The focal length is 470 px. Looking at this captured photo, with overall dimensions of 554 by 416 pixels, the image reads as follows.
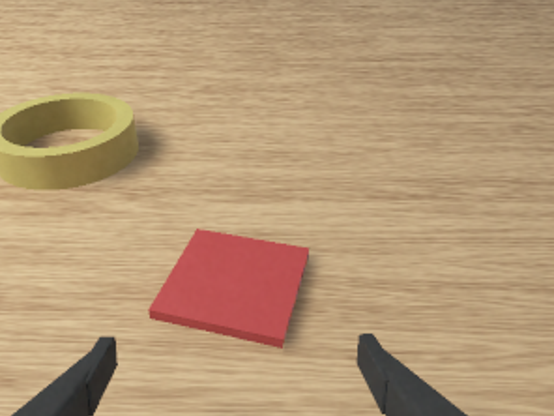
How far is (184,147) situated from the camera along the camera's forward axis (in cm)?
33.7

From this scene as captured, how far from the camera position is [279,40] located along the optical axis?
54.6cm

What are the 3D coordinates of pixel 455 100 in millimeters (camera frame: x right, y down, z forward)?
(146, -88, 415)

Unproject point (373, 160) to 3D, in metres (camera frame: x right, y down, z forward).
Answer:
(0.063, -0.031, 0.329)

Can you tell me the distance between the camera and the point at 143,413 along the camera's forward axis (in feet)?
0.54

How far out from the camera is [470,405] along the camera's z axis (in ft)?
0.58

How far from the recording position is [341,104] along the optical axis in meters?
0.41

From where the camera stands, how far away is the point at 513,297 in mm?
226

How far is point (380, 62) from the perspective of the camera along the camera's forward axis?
48.9cm

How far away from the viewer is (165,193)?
0.943 feet
